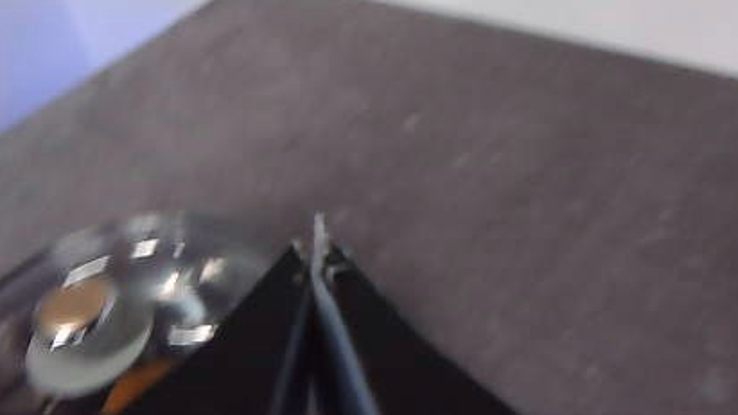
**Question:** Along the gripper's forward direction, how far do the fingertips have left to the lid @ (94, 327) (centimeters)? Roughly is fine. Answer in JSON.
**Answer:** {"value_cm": 24}

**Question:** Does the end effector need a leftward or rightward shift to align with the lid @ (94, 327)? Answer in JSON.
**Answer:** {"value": "left"}

